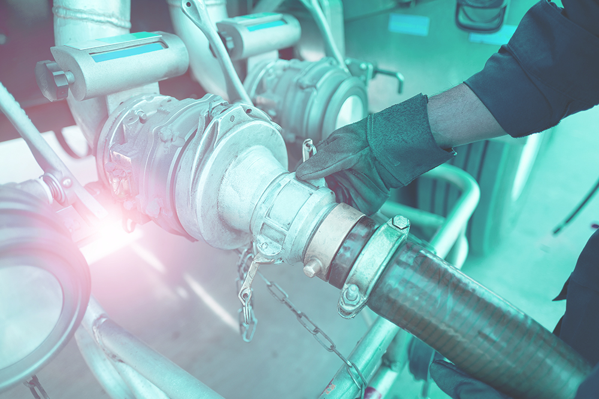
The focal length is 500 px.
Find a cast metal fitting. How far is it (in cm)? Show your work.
Location: (329, 240)
Edges: (308, 276), (349, 206)
Size in the image = sqrt((349 - 308)**2 + (276 - 206)**2) = 81 px
Real size ~ 10.6 cm
Depth = focal length * real size / size in the image = 500 * 10.6 / 81 = 65.4 cm
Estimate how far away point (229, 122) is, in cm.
69.4
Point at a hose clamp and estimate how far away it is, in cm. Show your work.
Location: (372, 265)
Edges: (341, 315), (402, 216)
Size in the image = sqrt((402 - 341)**2 + (315 - 216)**2) = 116 px
Real size ~ 14.6 cm
Depth = focal length * real size / size in the image = 500 * 14.6 / 116 = 62.9 cm
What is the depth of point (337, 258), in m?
0.639
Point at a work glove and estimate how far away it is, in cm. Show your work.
Location: (377, 155)
Edges: (298, 177), (429, 130)
Size in the image = sqrt((429 - 298)**2 + (177 - 130)**2) = 139 px
Real size ~ 20.5 cm
Depth = focal length * real size / size in the image = 500 * 20.5 / 139 = 73.7 cm
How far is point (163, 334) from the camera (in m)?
1.191
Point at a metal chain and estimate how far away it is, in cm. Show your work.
Location: (238, 281)
Edges: (243, 250), (248, 341)
Size in the image = sqrt((248 - 243)**2 + (341 - 250)**2) = 91 px
Real size ~ 14.0 cm
Depth = focal length * real size / size in the image = 500 * 14.0 / 91 = 76.9 cm
